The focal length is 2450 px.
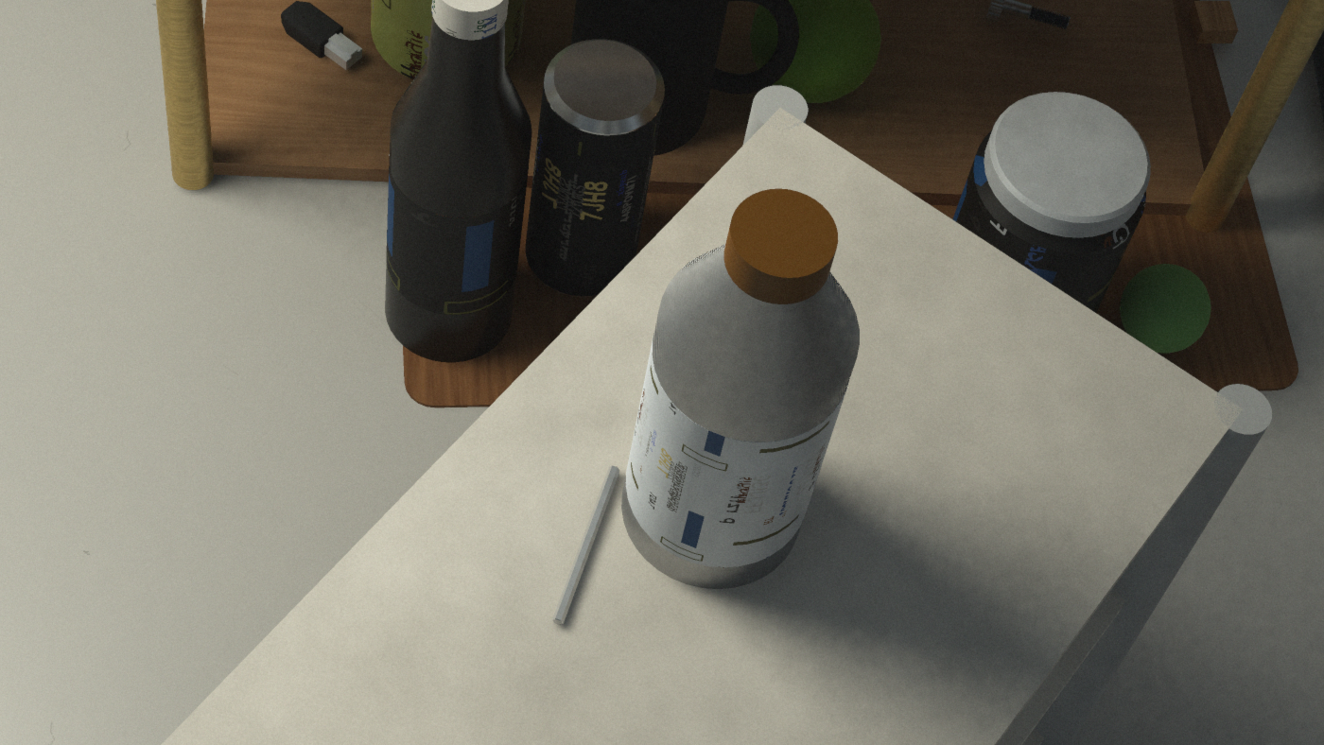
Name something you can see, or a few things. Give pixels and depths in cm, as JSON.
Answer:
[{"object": "plug", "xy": [320, 34], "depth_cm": 120.6}]

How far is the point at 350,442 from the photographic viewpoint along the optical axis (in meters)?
1.112

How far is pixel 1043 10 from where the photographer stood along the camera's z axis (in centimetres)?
128.4

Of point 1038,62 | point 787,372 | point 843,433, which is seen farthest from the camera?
point 1038,62

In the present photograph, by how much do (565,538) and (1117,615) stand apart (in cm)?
27.5

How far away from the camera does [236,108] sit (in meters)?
1.191

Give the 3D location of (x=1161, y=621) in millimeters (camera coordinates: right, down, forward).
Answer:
(226, 113, 1110)

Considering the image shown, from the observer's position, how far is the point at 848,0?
1195 mm

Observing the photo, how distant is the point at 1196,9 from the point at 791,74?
24.5 centimetres

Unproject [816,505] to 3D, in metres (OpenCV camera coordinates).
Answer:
(0.051, 0.044, 0.808)

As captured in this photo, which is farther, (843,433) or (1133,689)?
(1133,689)

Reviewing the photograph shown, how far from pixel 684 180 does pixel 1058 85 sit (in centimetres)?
20.9

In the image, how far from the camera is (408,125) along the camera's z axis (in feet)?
3.343

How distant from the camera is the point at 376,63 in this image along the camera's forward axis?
1.216 m

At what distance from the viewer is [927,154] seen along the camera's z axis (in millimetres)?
1224

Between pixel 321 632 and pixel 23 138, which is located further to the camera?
pixel 23 138

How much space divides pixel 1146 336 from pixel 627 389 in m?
0.417

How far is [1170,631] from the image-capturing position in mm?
1108
